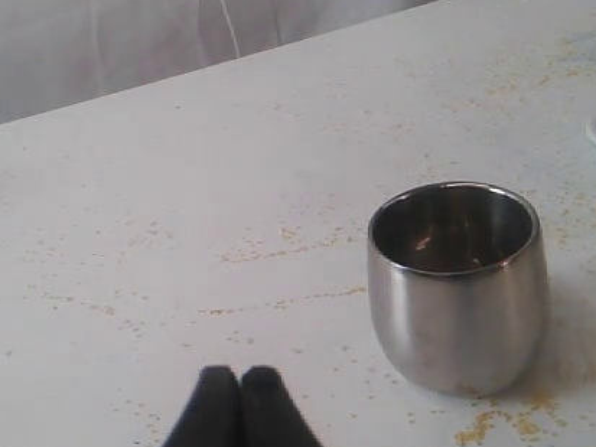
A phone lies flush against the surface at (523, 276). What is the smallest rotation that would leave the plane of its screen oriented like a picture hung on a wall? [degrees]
About 4 deg.

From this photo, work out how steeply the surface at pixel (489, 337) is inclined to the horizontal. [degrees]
About 88 deg.

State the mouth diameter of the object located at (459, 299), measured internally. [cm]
About 5.8 cm.

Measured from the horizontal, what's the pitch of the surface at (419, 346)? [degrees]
About 90 deg.

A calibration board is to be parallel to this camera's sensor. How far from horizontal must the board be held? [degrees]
About 56 deg.

